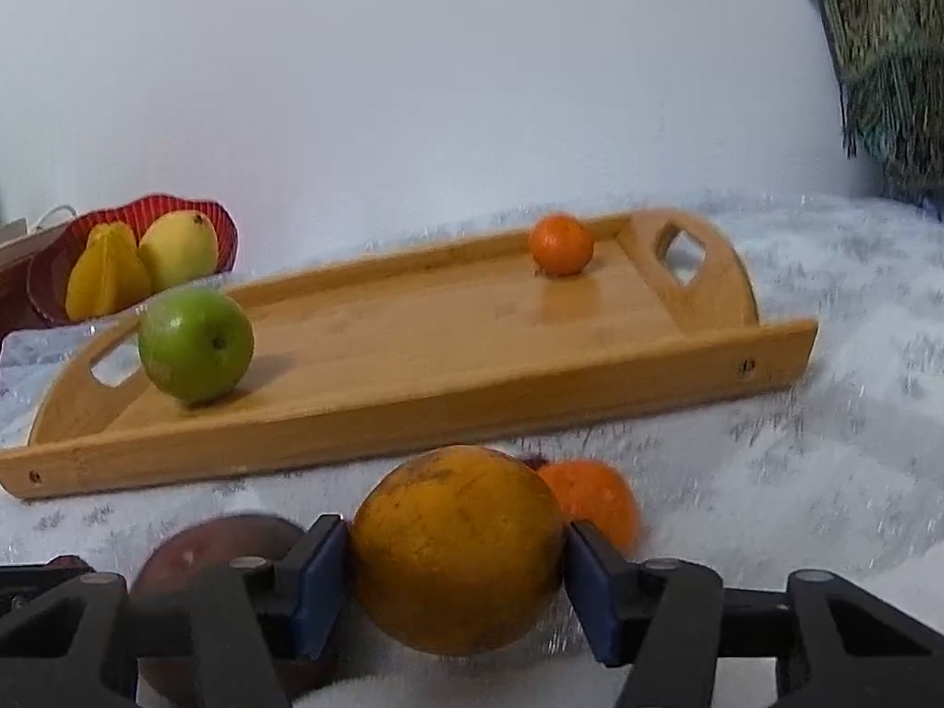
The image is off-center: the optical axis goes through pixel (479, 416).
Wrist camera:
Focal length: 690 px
### What would the coordinates of the smaller mandarin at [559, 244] be in the camera's reference frame (x right, y down, z forward), in metres?
(0.059, -0.071, 0.397)

